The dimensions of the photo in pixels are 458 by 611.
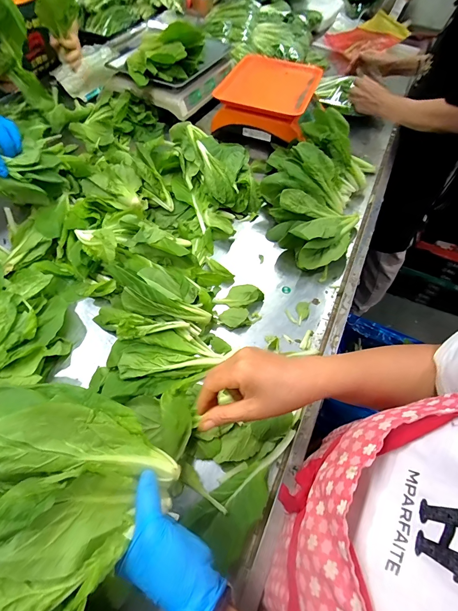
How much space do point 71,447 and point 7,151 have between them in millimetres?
492

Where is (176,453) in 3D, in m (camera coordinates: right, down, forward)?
(-0.067, 0.189, 0.398)

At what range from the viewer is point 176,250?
0.55m

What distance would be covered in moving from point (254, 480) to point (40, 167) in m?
0.61

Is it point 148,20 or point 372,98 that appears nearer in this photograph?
point 372,98

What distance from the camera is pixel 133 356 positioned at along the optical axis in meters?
0.48

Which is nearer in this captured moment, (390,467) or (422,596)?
(422,596)

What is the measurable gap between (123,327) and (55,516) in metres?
0.27

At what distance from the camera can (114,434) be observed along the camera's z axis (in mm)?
309

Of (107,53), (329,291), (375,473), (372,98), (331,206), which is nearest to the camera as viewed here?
(375,473)

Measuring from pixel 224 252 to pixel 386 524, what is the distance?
1.721 feet

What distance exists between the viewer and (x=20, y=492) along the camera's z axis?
0.26 metres

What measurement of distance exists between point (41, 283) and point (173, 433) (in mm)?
343

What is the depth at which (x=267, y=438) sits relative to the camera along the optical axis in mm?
443

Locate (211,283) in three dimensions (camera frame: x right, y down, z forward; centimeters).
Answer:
(-3.2, -4.0, 57.7)

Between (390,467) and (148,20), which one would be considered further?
(148,20)

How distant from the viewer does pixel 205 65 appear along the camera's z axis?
90.6 centimetres

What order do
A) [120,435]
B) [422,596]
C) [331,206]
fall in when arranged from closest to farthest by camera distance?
[422,596], [120,435], [331,206]

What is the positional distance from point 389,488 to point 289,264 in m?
0.47

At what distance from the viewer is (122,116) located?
817 mm

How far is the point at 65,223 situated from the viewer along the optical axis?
58.7 centimetres

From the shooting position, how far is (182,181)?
2.193 ft

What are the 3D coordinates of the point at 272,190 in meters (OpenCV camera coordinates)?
(0.091, -0.239, 0.645)
